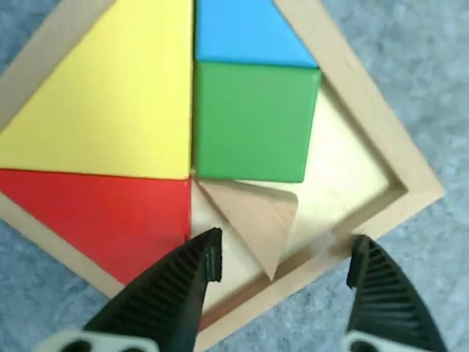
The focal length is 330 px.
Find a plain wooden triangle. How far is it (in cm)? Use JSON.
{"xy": [253, 216], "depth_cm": 11.5}
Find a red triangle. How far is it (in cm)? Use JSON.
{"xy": [94, 213], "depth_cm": 11.7}
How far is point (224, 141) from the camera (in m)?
0.105
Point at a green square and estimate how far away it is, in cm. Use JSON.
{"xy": [253, 121], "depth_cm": 10.2}
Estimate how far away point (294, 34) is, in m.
0.093
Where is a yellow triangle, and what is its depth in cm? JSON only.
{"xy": [117, 111], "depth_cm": 10.2}
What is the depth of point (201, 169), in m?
0.109
